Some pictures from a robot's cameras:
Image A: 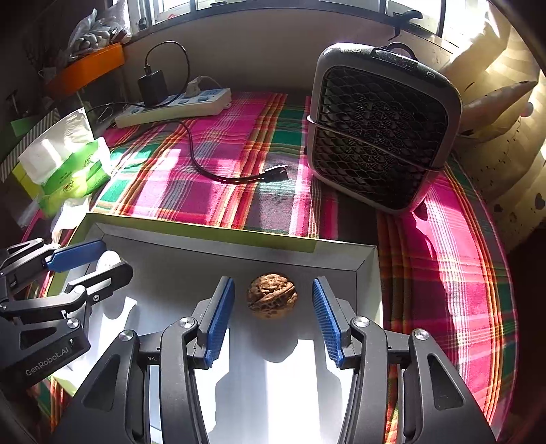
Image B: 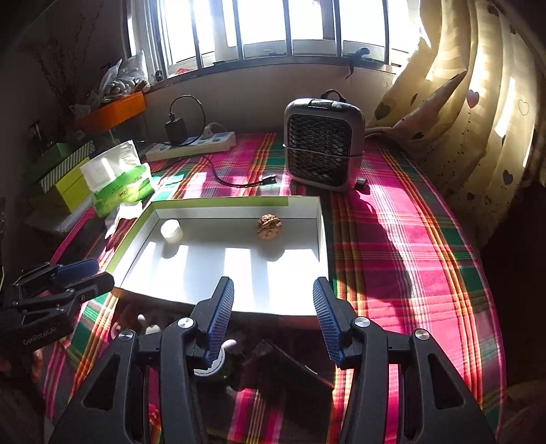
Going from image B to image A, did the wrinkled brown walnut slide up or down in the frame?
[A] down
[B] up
A
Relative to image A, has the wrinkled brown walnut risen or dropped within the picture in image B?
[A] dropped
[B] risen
B
